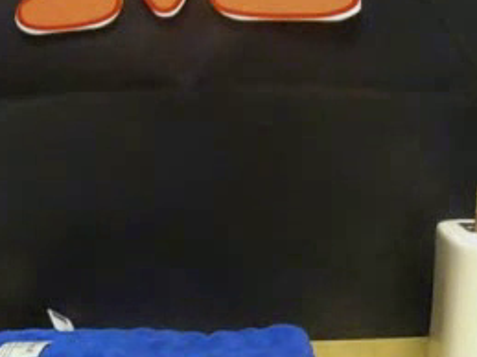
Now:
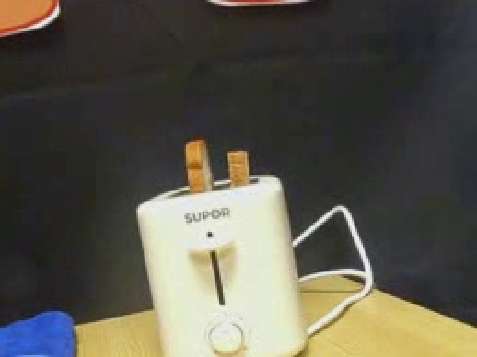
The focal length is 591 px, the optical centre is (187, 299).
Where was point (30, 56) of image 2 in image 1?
[313, 48]
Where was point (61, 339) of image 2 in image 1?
out of view
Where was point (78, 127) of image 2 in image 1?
[359, 134]
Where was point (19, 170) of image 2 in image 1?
[288, 167]
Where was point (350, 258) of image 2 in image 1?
out of view
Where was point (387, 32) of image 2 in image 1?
out of view
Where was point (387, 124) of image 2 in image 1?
out of view
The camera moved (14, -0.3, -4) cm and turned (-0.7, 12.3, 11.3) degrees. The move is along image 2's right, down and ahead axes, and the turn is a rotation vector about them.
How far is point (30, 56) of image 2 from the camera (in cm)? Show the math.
In image 1: (313, 48)
Lens distortion: too large to triangulate
Depth ≈ 62.8 cm
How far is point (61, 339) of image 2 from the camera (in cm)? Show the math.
In image 1: out of view, so can't triangulate
Depth ≈ 64.0 cm
